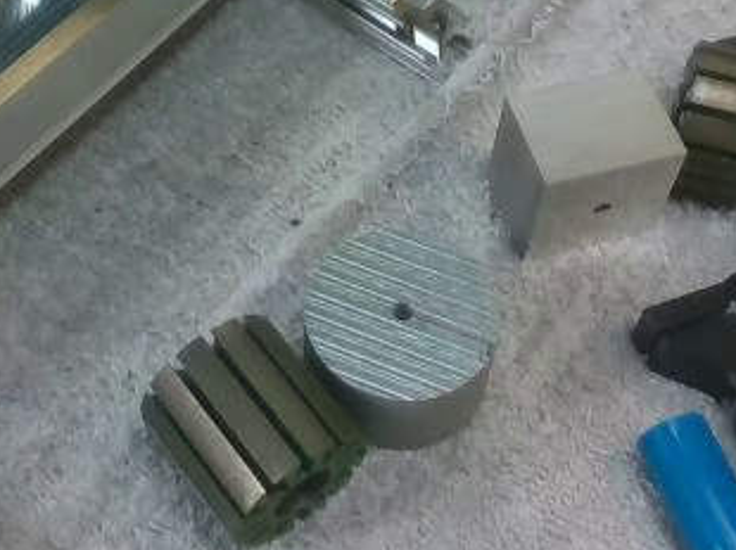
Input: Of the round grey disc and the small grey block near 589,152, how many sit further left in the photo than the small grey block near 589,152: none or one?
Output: One
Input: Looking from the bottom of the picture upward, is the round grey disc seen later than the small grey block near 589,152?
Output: No
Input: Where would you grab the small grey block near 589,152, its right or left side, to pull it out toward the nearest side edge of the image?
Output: Right
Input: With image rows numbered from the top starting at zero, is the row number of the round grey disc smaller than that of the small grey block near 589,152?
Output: No
